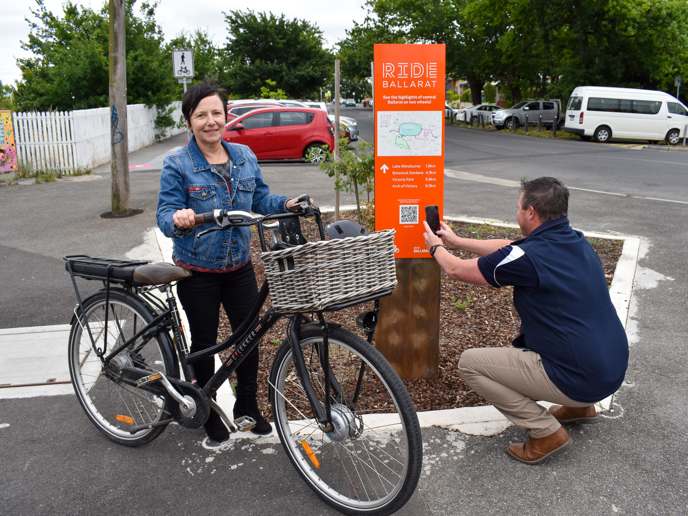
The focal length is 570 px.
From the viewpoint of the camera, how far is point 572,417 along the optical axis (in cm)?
318

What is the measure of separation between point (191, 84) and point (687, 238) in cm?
2068

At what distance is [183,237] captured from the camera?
277 centimetres

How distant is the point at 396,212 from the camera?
3390mm

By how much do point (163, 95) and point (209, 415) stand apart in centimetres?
2068

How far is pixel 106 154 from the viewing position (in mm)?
15501

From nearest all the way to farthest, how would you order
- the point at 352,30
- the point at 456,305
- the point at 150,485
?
1. the point at 150,485
2. the point at 456,305
3. the point at 352,30

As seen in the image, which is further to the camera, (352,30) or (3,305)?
(352,30)

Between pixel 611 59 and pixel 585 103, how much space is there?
596cm

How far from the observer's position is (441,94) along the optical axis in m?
3.27

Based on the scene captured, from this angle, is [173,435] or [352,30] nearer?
[173,435]

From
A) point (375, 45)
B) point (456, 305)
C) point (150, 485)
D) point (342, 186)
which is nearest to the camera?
point (150, 485)

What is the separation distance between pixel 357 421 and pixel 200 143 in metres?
1.55

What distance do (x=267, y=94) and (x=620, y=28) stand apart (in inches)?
701

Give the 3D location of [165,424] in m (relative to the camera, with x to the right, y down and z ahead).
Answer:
(-0.95, 0.89, 3.06)

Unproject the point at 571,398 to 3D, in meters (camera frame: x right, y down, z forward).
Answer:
(1.10, 0.68, 2.75)

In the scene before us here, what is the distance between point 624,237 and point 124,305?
248 inches

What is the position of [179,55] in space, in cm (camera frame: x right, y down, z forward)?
(-436, -537, 1519)

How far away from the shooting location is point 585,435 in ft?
10.2

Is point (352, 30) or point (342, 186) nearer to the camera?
point (342, 186)

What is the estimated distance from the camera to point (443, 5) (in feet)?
128

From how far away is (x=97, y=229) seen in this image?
8112 millimetres

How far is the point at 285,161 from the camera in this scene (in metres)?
16.5
